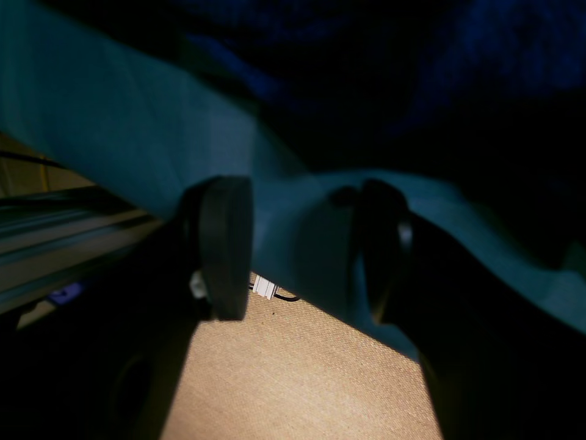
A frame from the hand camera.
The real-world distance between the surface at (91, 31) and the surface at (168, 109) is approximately 2 in.
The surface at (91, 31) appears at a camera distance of 5 in.
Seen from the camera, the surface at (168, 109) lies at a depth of 5 in.
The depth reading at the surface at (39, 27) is 6 in.
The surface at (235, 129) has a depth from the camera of 5 in.
